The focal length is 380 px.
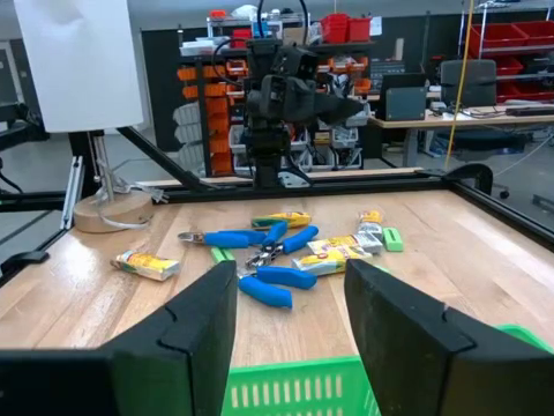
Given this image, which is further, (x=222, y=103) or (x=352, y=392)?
(x=222, y=103)

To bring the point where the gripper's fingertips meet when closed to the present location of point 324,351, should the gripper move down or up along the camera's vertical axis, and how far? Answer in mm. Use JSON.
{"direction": "down", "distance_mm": 112}

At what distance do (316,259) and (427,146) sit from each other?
328.6 cm

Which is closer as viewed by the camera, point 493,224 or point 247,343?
point 247,343

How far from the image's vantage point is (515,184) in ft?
10.770

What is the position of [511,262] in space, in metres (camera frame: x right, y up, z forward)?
(0.295, -0.069, 0.487)

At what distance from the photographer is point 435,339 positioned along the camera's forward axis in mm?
64

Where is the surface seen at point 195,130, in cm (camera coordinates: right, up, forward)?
(-62.0, 58.9, 281.0)

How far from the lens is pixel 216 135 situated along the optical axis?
278.3 cm

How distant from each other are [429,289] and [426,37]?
17.095ft

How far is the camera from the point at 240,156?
2483 mm

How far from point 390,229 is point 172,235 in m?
0.340

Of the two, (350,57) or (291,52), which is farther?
(350,57)

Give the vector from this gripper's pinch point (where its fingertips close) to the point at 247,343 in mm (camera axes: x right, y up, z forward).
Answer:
(-32, -110, 245)

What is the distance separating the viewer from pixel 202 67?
261.6cm

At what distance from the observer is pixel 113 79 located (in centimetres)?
55.8

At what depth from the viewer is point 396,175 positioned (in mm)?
822

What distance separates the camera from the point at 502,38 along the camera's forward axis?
4.237 meters

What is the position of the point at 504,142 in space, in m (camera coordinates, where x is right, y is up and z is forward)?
(1.759, 0.504, 2.999)

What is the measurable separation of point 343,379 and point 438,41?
5467 mm

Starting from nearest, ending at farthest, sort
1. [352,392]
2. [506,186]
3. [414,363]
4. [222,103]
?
[414,363] → [352,392] → [222,103] → [506,186]

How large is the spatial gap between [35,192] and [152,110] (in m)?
3.931

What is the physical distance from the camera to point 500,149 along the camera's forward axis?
3028 millimetres

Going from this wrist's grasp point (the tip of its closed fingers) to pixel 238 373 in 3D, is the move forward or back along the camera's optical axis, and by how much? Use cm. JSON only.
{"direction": "forward", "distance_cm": 12.9}

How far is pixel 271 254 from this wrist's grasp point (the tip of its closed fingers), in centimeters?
39.7

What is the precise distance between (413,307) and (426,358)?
11 mm

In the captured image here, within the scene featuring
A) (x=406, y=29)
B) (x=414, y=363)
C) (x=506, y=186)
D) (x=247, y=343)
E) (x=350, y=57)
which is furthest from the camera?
(x=406, y=29)
